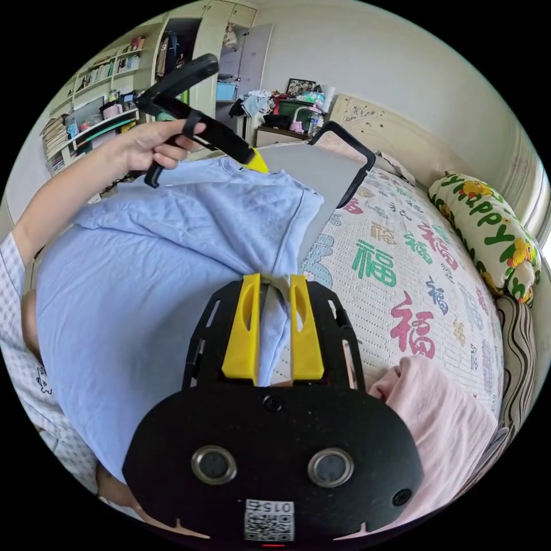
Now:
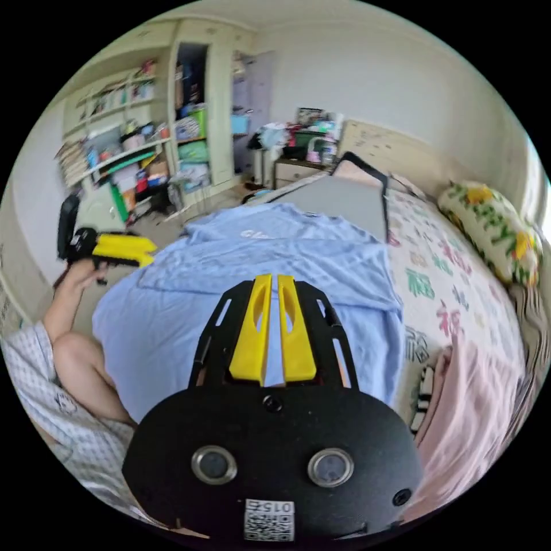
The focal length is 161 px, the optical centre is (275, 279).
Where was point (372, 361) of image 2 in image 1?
hidden
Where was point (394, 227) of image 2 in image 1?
[362, 195]
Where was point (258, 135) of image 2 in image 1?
[241, 102]
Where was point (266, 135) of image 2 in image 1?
[249, 102]
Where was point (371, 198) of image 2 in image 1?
[349, 170]
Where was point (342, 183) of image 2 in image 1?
[322, 153]
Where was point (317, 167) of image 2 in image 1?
[299, 137]
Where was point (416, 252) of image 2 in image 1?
[382, 225]
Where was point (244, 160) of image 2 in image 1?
[227, 127]
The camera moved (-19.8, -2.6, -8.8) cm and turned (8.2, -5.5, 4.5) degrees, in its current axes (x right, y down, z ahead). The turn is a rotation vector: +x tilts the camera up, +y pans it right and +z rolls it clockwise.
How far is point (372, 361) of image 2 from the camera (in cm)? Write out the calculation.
In image 1: hidden, so can't triangulate
Depth ~ 22.0 cm
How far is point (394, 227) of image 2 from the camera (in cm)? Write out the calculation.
In image 1: (362, 195)
Lens distortion: too large to triangulate
Depth ~ 61.4 cm
